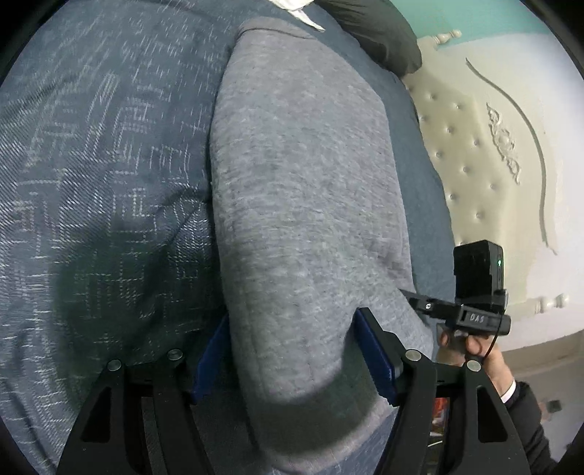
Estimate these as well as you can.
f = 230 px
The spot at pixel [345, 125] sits 15 centimeters from the camera.
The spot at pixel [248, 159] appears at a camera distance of 10 centimeters.
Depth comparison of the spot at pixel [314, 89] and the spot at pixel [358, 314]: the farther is the spot at pixel [314, 89].
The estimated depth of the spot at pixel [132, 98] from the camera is 7 centimeters.
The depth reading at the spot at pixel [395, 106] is 61 centimeters.
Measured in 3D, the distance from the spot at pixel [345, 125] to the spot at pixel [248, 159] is 10 centimeters.
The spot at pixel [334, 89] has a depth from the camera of 15 centimeters.
